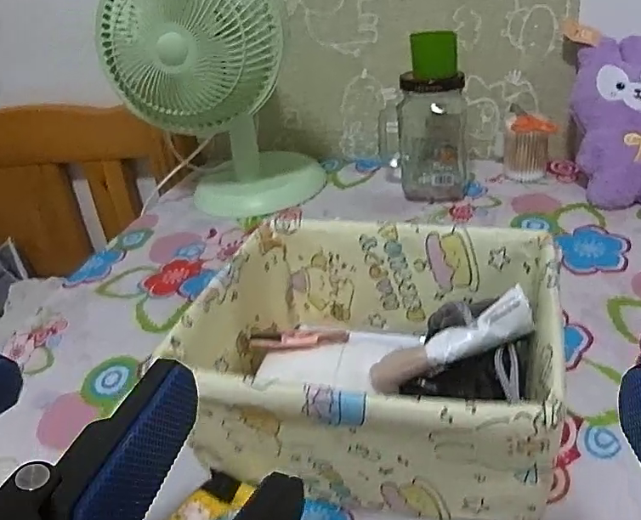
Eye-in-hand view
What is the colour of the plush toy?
Purple
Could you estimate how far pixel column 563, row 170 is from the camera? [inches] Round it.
~24 in.
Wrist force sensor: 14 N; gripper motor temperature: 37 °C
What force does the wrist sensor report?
The wrist sensor reports a force of 14 N.
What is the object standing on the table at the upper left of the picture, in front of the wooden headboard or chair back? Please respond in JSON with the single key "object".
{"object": "electric fan"}
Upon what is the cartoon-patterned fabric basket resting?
A table with a floral covering
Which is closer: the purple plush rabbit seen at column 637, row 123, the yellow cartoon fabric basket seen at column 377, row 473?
The yellow cartoon fabric basket.
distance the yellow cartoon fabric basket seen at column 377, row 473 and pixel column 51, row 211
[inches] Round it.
~36 in.
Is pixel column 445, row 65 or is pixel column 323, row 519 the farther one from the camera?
Pixel column 445, row 65.
